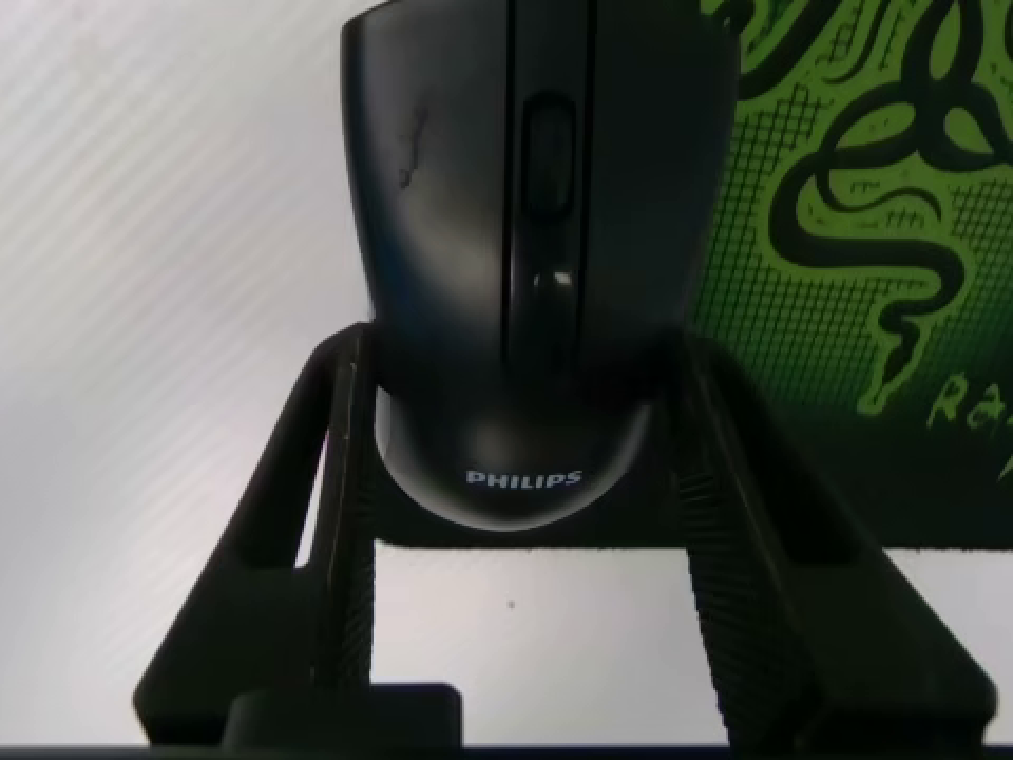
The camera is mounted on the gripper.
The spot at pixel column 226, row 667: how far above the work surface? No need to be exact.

122mm

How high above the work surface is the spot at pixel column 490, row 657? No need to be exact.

0mm

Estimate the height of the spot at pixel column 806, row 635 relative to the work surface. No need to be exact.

128mm

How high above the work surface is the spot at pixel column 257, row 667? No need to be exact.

122mm

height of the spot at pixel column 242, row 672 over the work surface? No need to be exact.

122mm

